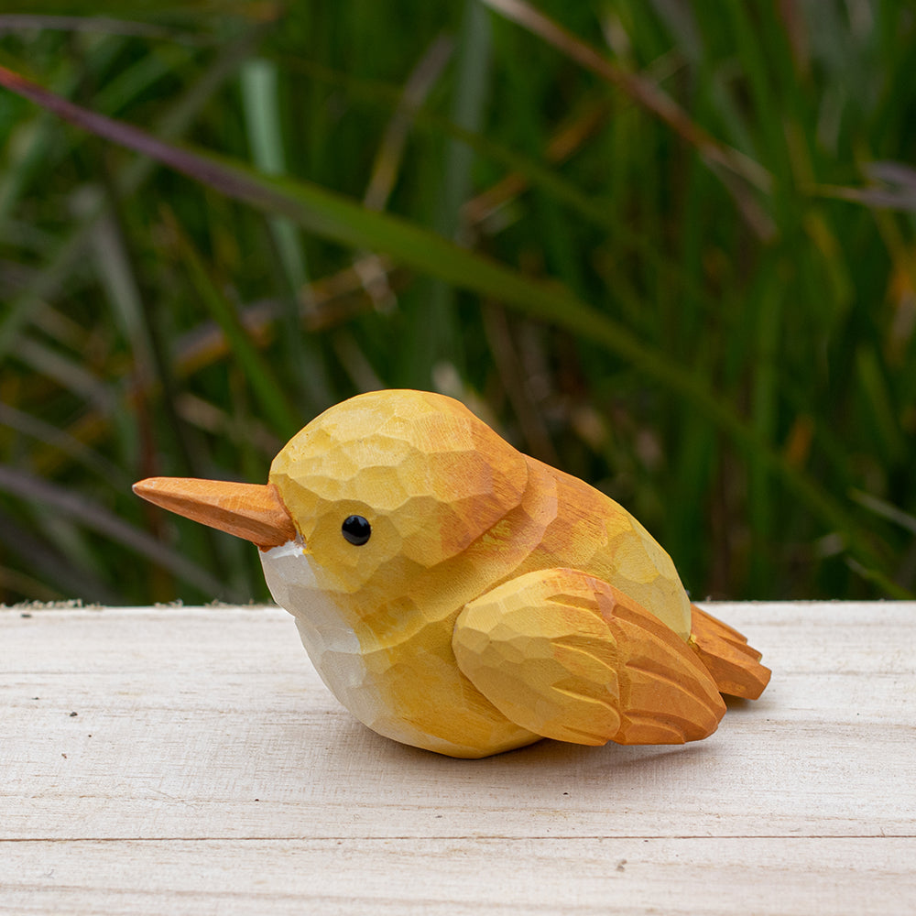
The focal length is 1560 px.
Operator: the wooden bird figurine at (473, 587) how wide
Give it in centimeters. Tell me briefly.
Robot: The real-world width of the wooden bird figurine at (473, 587) is close to 4.9 cm.
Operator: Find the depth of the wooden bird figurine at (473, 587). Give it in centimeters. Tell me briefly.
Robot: The camera is separated from the wooden bird figurine at (473, 587) by 24.6 cm.
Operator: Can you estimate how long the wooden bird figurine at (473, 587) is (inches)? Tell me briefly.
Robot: At its longest, the wooden bird figurine at (473, 587) measures roughly 4.0 in.
